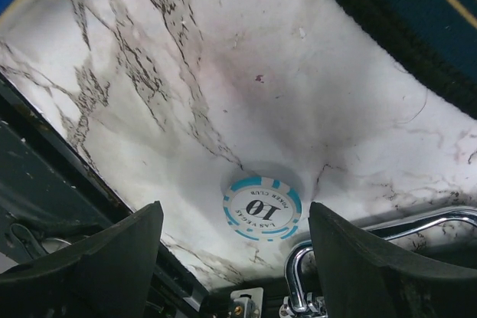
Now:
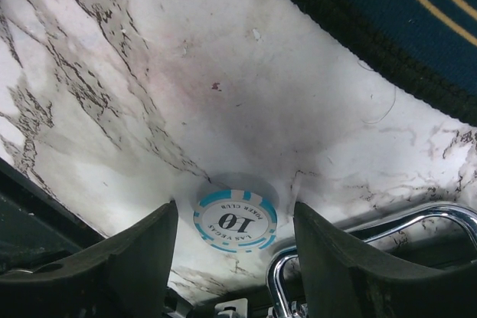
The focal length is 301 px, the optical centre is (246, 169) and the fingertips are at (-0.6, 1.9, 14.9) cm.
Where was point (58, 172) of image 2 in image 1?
[104, 148]
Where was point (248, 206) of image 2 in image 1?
[275, 194]
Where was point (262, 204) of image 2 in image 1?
[289, 193]
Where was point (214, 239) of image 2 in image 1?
[240, 224]
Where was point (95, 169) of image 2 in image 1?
[138, 148]
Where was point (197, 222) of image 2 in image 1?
[226, 206]
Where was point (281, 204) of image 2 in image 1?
[306, 196]
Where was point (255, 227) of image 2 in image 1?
[280, 216]
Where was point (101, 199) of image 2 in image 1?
[139, 177]
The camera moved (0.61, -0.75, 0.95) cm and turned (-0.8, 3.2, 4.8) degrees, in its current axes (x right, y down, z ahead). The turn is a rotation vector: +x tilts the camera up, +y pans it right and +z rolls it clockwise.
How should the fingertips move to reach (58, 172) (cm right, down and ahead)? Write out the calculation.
Match in image 1: (104, 148)
Lens distortion: small
Corrected for the turn = (104, 148) rotated by (0.8, -3.2, -4.8) degrees = (81, 156)
Disparity in x = 81 - 58 = 23 px
Pixels from centre = 81 - 246 = -165 px
Depth = (focal length * move right - pixels from centre * move ahead) / disparity = (301 * 0.61 - (-165) * 0.95) / 23 = (183.61 - (-156.75)) / 23 = 340.36 / 23 = 14.8 cm
Right of the camera: about -9.4 cm
Down from the camera: about 0.1 cm
From the fingertips = (right, down, depth) - fingertips = (-9.4, 0.1, 14.8) - (-0.6, 1.9, 14.9) = (-8.8, -1.8, -0.1) cm
Is that point where the fingertips would close? no
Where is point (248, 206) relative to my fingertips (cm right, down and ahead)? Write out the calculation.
Match in image 1: (275, 194)
Lens distortion: small
Corrected for the turn = (275, 194) rotated by (0.8, -3.2, -4.8) degrees = (260, 188)
Disparity in y = 188 - 206 = -18 px
Pixels from centre = 188 - 169 = 19 px
Depth = (focal length * move down - pixels from centre * move ahead) / disparity = (301 * (-0.75) - 19 * 0.95) / (-18) = (-225.75 - 18.05) / (-18) = -243.8 / (-18) = 13.5 cm
Right of the camera = (x - centre x) * depth / focal length = (248 - 246) * 13.5 / 301 = 0.1 cm
Down from the camera = (y - centre y) * depth / focal length = (206 - 169) * 13.5 / 301 = 1.7 cm
From the fingertips = (right, down, depth) - fingertips = (0.1, 1.7, 13.5) - (-0.6, 1.9, 14.9) = (0.7, -0.2, -1.4) cm
Is that point where the fingertips would close? maybe
